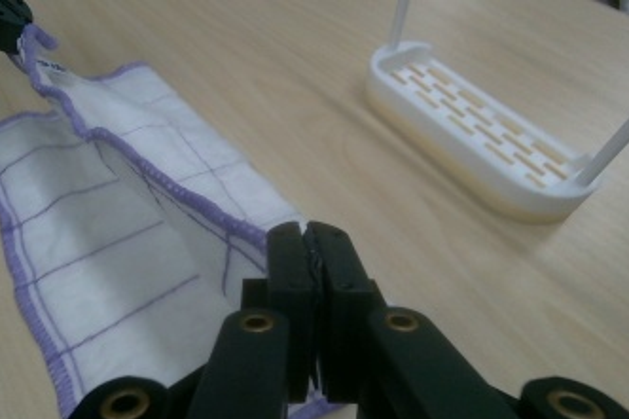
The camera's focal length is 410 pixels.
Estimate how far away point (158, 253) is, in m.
0.221
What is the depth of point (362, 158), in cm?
26.7
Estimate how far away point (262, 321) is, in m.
0.072
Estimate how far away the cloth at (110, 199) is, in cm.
25.6
